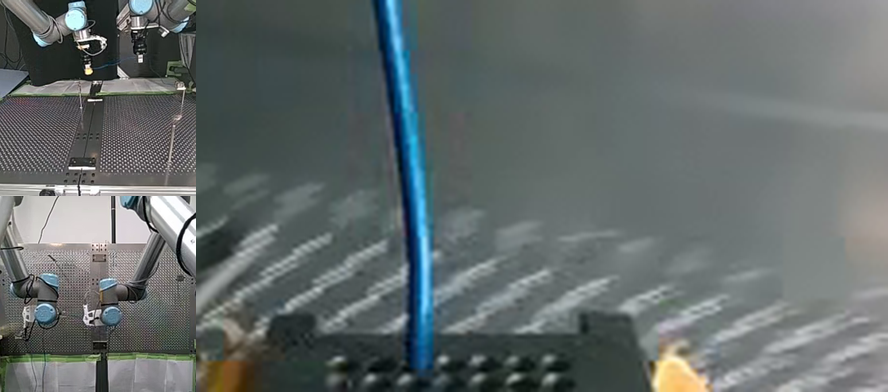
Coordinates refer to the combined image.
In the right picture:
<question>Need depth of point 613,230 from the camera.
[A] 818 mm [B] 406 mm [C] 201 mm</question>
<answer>[B] 406 mm</answer>
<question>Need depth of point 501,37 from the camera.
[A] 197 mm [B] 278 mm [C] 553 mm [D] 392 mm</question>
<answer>[D] 392 mm</answer>
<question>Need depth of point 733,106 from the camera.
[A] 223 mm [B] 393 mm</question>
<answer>[B] 393 mm</answer>
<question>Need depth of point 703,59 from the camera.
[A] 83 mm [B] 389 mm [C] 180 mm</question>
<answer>[B] 389 mm</answer>
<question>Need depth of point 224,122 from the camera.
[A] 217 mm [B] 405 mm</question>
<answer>[B] 405 mm</answer>
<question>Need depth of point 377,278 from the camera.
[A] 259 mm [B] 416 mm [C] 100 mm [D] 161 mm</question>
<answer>[B] 416 mm</answer>
